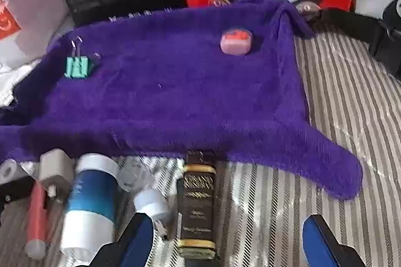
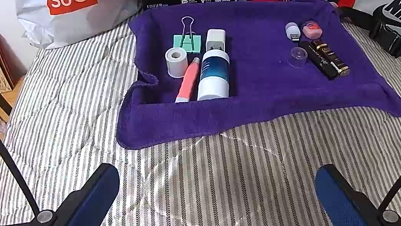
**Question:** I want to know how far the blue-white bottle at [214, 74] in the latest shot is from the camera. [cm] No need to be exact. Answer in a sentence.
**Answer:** The blue-white bottle at [214, 74] in the latest shot is at a depth of 27 centimeters.

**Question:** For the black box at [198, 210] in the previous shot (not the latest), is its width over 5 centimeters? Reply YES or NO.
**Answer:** NO

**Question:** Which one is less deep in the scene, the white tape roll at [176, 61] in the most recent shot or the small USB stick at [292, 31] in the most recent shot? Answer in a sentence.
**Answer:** Of the white tape roll at [176, 61] in the most recent shot and the small USB stick at [292, 31] in the most recent shot, the one in front from the camera's view is the white tape roll.

